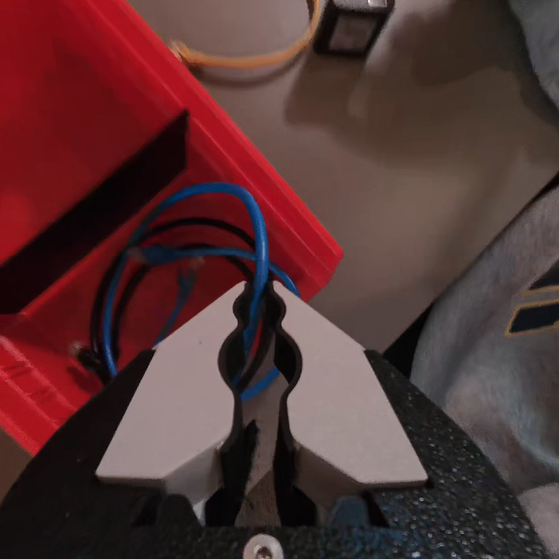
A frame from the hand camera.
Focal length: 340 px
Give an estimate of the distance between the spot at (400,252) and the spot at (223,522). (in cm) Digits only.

29.2

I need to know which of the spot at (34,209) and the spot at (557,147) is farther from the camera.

spot at (557,147)

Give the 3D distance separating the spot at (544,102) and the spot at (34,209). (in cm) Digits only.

49.9

